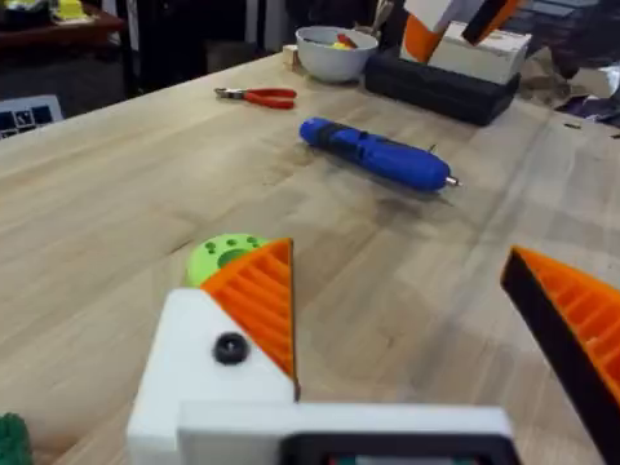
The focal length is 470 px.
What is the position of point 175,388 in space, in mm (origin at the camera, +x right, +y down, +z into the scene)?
(-35, 40, 118)

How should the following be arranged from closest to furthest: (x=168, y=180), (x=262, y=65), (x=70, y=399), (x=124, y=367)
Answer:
(x=70, y=399) → (x=124, y=367) → (x=168, y=180) → (x=262, y=65)

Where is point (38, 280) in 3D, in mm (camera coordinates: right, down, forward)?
(-228, 41, 385)

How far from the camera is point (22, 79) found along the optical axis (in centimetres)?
307.7

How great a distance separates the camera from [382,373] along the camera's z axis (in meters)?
0.35

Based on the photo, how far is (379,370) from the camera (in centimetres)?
35.5

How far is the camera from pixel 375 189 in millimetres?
576

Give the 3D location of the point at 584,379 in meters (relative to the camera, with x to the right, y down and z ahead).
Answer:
(0.086, 0.046, 0.151)

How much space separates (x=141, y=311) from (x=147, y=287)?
2.9 cm

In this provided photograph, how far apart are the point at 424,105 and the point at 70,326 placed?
662 millimetres

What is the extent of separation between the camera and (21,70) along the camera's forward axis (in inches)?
126.97

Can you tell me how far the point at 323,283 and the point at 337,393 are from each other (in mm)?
114

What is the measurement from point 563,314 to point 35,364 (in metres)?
0.33

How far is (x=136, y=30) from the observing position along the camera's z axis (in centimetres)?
266.5

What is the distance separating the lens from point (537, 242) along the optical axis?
20.51 inches

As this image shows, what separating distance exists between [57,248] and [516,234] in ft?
1.54

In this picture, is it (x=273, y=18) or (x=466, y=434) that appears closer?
(x=466, y=434)

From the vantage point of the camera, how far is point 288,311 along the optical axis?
155 millimetres

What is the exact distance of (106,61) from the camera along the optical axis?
356.2 cm

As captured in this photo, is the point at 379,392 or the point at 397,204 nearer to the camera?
the point at 379,392

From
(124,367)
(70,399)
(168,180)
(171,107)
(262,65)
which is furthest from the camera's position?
(262,65)

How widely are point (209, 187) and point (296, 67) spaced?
48.5cm

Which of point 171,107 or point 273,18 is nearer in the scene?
point 171,107
